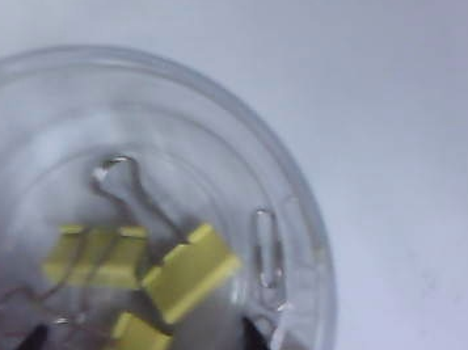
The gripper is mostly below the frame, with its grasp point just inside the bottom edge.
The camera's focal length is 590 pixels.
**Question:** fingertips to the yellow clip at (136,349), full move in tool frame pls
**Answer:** Left by 1.0 centimeters, down by 5.9 centimeters, forward by 4.5 centimeters

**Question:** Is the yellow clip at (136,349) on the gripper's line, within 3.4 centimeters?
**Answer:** No

